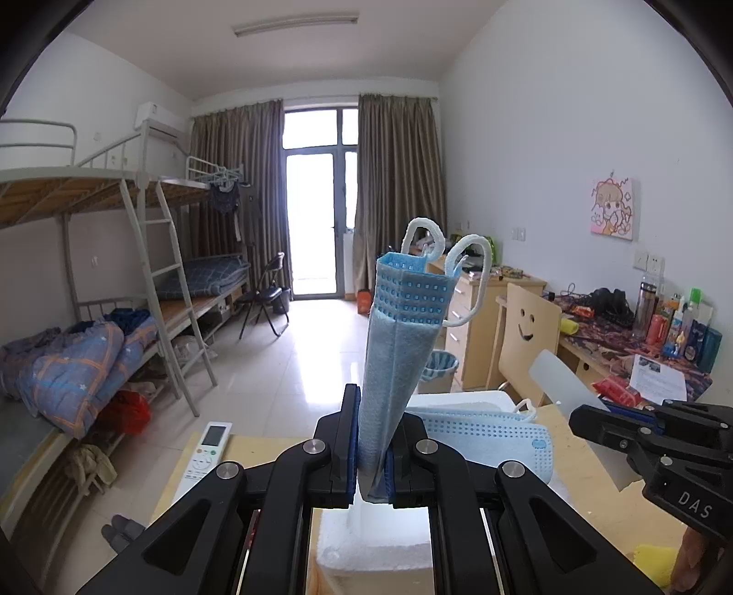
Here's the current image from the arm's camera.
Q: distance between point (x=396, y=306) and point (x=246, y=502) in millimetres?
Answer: 67 millimeters
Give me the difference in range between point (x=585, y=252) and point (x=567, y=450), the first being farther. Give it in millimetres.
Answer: 819 millimeters
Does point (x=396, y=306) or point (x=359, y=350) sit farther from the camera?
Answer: Point (x=359, y=350)
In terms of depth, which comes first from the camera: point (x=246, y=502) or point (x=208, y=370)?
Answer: Point (x=246, y=502)
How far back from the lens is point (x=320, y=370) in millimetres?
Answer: 2031 millimeters
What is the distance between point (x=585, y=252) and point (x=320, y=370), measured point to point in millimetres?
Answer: 1904 millimeters
